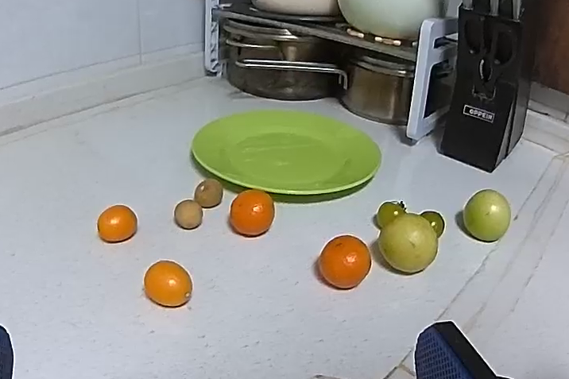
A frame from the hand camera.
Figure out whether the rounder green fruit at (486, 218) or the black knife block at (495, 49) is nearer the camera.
The rounder green fruit.
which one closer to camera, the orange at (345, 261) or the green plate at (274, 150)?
The orange.
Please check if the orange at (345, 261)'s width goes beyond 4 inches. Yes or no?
No.
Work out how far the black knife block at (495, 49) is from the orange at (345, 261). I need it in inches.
13.0 inches.
